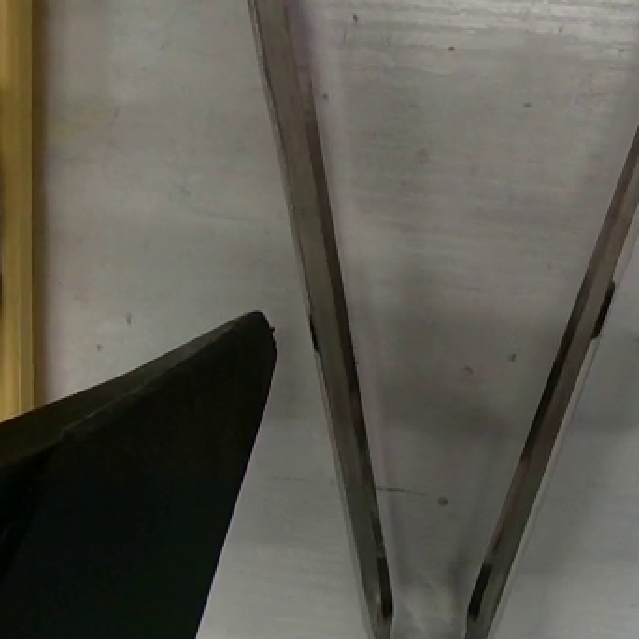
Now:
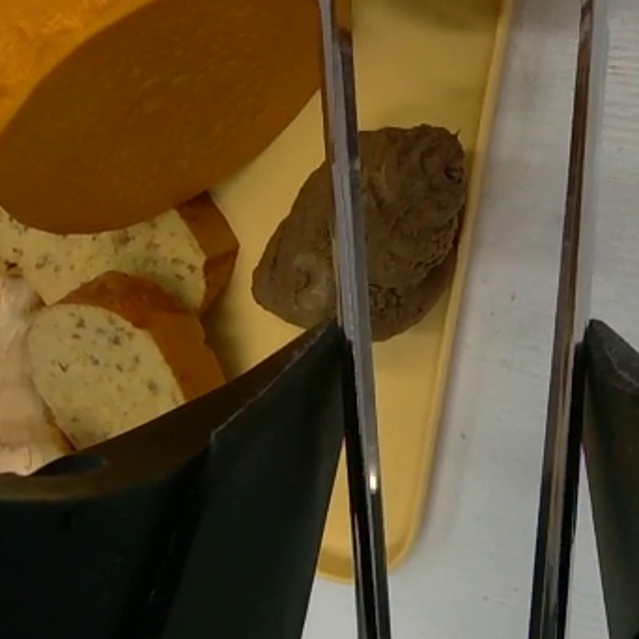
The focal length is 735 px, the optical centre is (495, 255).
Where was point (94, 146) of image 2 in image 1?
out of view
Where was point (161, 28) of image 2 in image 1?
out of view
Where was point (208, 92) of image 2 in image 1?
out of view
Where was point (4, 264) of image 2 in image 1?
out of view
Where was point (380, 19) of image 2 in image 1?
out of view
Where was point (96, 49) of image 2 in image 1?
out of view
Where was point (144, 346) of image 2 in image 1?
out of view
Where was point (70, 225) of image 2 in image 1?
out of view
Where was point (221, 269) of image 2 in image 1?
out of view
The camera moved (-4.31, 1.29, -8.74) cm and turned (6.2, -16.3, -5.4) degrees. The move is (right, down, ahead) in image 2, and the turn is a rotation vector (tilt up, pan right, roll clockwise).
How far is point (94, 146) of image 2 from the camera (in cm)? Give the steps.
Match in image 1: out of view, so can't triangulate
Depth: about 21.9 cm
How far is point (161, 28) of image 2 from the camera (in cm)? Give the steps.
Match in image 1: out of view, so can't triangulate
Depth: about 19.9 cm
